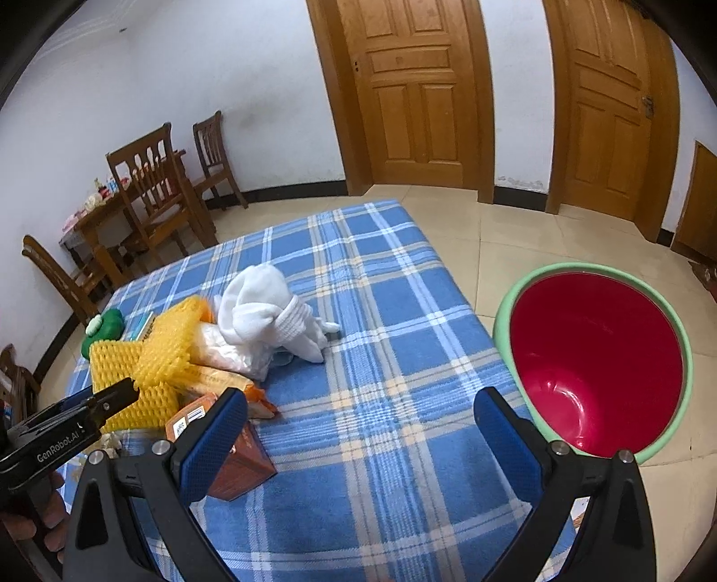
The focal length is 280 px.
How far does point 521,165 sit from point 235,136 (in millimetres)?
2041

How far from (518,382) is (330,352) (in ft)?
0.48

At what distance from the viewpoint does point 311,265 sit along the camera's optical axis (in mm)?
297

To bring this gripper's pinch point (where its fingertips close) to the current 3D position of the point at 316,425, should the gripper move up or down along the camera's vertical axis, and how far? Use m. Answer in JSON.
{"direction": "down", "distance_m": 0.038}

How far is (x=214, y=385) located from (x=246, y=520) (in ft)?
0.30

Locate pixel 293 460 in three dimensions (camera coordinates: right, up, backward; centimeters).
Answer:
(-4.2, -9.4, -15.3)

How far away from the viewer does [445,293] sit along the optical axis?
0.23 meters

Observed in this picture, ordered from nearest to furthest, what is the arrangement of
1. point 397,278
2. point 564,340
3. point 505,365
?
point 505,365, point 397,278, point 564,340

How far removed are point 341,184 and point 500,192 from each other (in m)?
1.07

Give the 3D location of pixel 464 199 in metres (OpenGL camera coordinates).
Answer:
(0.659, 0.699, -1.539)

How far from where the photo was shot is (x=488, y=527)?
10.1 cm

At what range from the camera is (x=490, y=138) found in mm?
1183

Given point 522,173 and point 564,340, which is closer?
point 564,340

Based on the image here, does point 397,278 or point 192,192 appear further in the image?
point 192,192

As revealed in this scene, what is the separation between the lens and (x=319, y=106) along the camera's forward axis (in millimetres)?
1393

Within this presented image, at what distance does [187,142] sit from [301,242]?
8.428 ft

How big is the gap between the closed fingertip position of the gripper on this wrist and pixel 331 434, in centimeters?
5.6

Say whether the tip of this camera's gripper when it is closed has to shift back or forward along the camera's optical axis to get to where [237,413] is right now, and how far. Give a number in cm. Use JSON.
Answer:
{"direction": "back", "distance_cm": 3.3}

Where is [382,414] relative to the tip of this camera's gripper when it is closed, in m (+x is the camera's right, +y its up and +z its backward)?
(0.013, -0.029, -0.037)

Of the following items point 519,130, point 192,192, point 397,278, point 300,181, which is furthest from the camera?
point 300,181

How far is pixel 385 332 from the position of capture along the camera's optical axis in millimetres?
212

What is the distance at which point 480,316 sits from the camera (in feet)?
2.95

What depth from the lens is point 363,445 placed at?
0.15m

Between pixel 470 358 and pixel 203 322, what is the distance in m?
0.20

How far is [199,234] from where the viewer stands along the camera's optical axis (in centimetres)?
141.9

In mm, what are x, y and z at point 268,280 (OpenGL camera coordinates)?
(-60, 20, -173)

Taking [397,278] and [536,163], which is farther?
[536,163]
